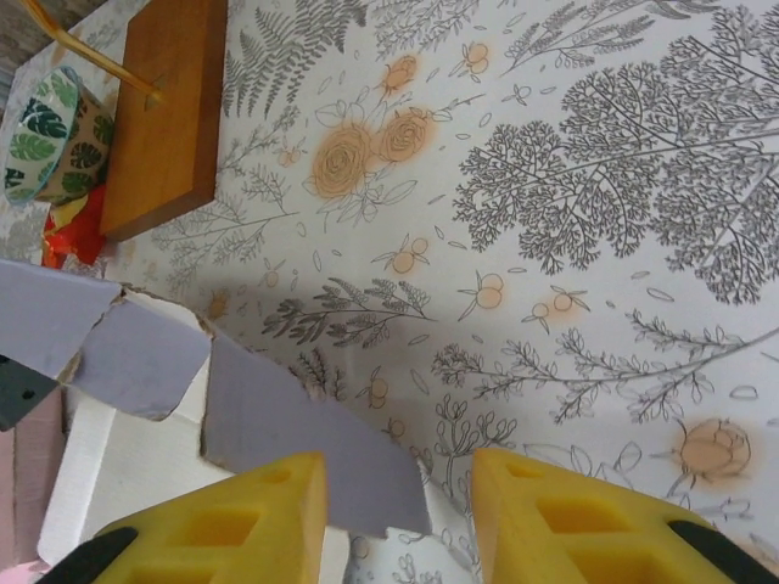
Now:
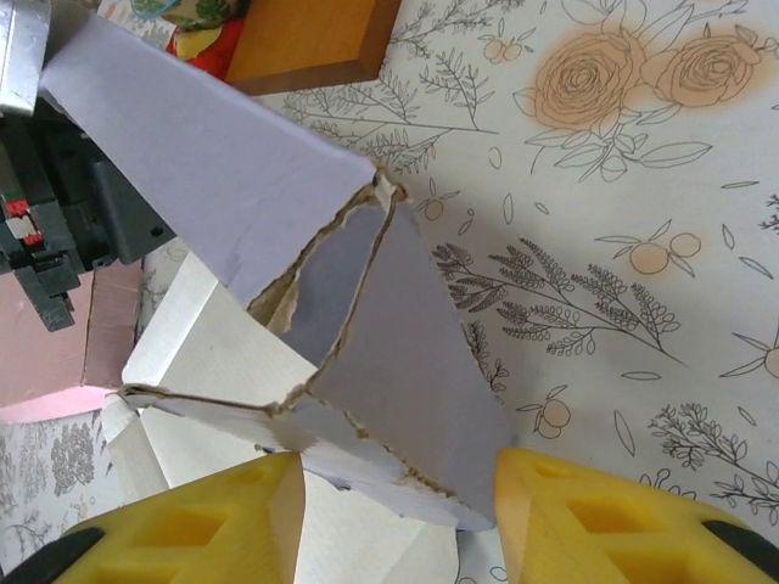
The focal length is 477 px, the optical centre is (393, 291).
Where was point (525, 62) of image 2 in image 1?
[304, 161]
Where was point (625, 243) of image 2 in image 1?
[388, 258]
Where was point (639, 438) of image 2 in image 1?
[428, 381]
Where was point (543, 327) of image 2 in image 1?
[356, 333]
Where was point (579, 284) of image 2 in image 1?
[370, 294]
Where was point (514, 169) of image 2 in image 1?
[314, 233]
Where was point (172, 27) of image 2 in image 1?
[48, 205]
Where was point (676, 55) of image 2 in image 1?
[385, 132]
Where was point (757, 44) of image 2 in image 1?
[423, 115]
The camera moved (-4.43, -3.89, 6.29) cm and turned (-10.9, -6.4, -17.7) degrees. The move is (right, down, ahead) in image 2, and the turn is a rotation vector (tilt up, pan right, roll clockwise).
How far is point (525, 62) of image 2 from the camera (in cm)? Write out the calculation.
Match in image 1: (304, 161)
Lens distortion: small
Without the rotation = (304, 161) rotated by (10.9, 6.4, 17.7) degrees = (414, 45)
Disparity in x = 414 - 525 = -111 px
Pixels from centre = 414 - 393 = 21 px
Depth = (focal length * move right - pixels from centre * move ahead) / disparity = (477 * (-4.43) - 21 * 6.29) / (-111) = (-2113.11 - 132.09) / (-111) = -2245.2 / (-111) = 20.2 cm
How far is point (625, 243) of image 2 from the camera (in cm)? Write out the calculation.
Match in image 1: (388, 258)
Lens distortion: small
Without the rotation = (388, 258) rotated by (10.9, 6.4, 17.7) degrees = (466, 174)
Disparity in x = 466 - 625 = -159 px
Pixels from centre = 466 - 393 = 73 px
Depth = (focal length * move right - pixels from centre * move ahead) / disparity = (477 * (-4.43) - 73 * 6.29) / (-159) = (-2113.11 - 459.17) / (-159) = -2572.28 / (-159) = 16.2 cm
